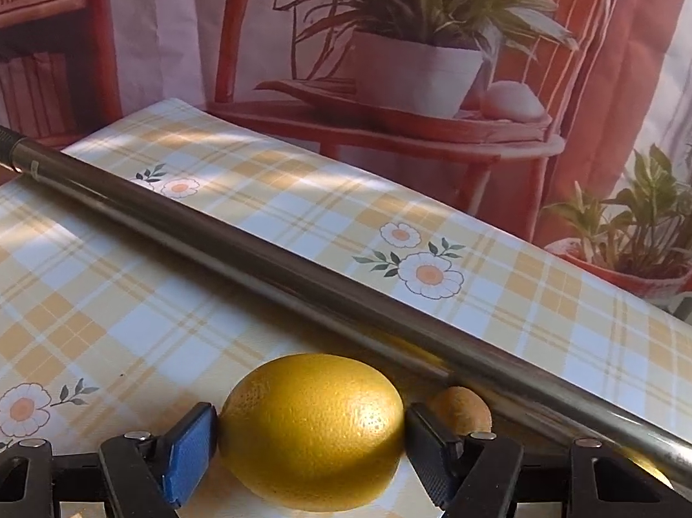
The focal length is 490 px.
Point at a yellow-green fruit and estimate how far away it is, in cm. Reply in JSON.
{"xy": [309, 429], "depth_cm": 12.3}
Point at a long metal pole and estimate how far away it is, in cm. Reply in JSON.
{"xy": [557, 409], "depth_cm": 18.6}
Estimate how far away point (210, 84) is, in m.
0.473
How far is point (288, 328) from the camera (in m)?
0.241
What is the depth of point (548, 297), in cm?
27.3
